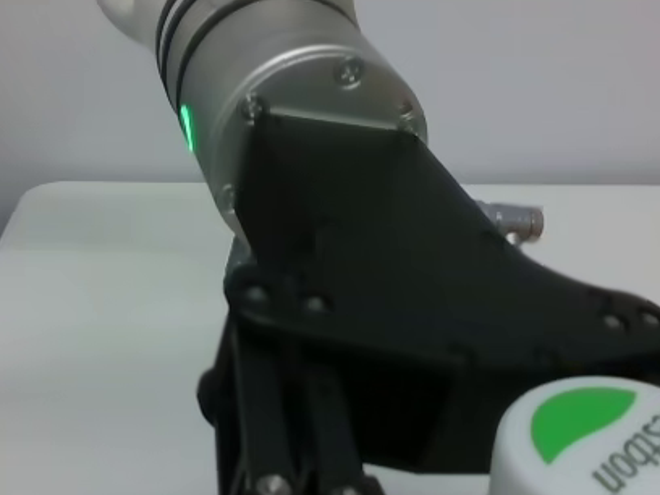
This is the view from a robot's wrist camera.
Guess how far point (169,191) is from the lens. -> 0.709 m
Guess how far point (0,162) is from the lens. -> 0.710 m
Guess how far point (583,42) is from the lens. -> 0.699 m
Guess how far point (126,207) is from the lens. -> 0.683 m
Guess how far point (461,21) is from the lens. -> 0.684 m
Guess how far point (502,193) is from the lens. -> 0.731 m
